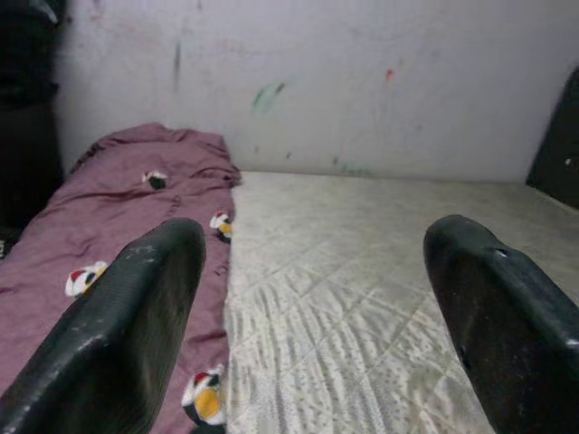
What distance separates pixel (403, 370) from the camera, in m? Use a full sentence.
In camera coordinates, pixel (403, 370) has a depth of 0.590 metres.
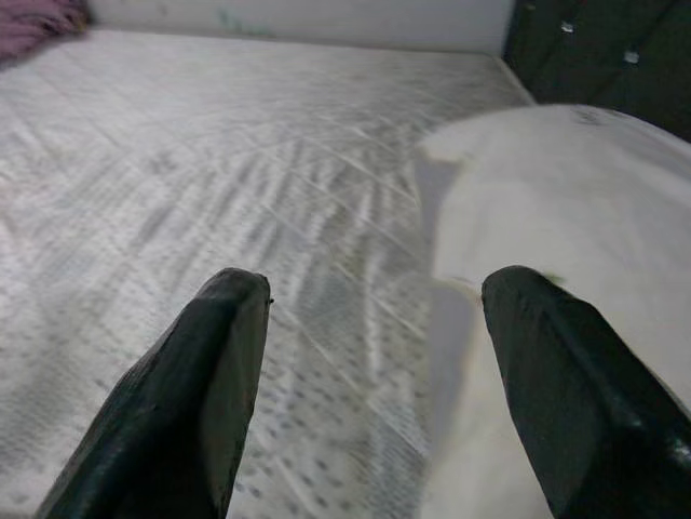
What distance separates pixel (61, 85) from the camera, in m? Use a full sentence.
In camera coordinates, pixel (61, 85) has a depth of 0.961 metres.
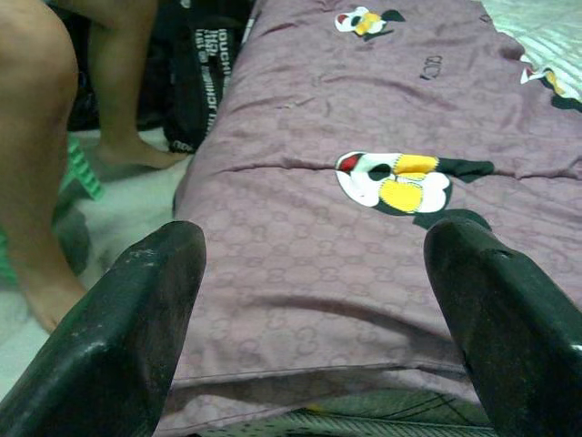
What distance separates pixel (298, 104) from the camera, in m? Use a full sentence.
In camera coordinates, pixel (298, 104) has a depth of 0.443 metres.
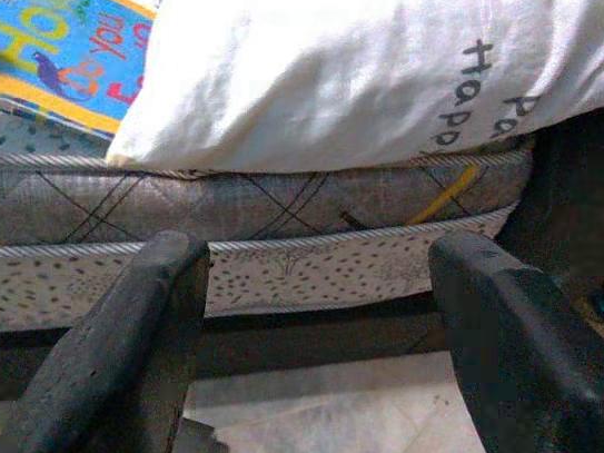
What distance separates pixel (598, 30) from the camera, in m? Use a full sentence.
In camera coordinates, pixel (598, 30) has a depth of 0.271 metres.
